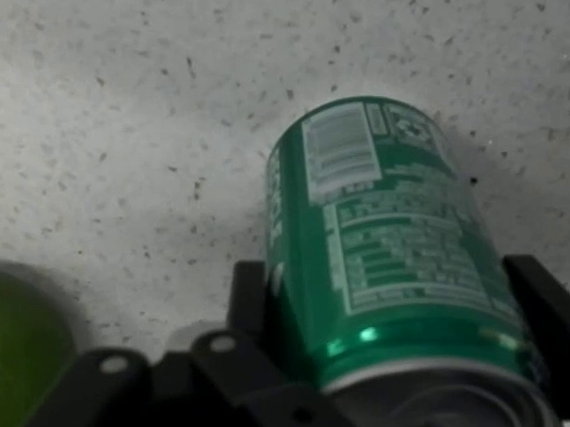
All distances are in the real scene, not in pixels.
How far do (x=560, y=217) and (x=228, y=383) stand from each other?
158mm

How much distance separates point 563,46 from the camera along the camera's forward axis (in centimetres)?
19.4

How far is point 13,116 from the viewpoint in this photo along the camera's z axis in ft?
0.662

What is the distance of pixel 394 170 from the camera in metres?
0.161

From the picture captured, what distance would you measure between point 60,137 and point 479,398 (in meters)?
0.143

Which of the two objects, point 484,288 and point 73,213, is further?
point 73,213

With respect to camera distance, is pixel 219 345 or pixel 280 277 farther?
pixel 280 277

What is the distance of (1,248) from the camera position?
23.1cm

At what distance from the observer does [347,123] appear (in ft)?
0.593

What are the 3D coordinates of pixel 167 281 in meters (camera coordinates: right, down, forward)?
(-0.042, 0.024, 0.241)

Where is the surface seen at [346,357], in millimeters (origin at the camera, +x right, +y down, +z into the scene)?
(11, 27, 126)

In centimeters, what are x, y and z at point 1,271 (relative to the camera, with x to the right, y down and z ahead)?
(-9.9, 2.0, 23.6)

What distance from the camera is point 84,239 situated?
22.9cm

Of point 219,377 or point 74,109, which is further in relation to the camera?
point 74,109

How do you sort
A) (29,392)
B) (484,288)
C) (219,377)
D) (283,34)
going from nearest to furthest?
(219,377)
(484,288)
(283,34)
(29,392)

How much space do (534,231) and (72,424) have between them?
176mm

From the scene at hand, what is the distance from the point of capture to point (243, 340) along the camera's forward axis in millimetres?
122

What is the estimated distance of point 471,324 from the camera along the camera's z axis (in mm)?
126

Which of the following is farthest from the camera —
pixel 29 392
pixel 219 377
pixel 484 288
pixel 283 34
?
pixel 29 392

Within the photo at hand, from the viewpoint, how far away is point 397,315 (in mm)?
126

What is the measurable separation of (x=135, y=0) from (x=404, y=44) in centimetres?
7.4

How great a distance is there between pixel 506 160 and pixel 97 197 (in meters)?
0.129
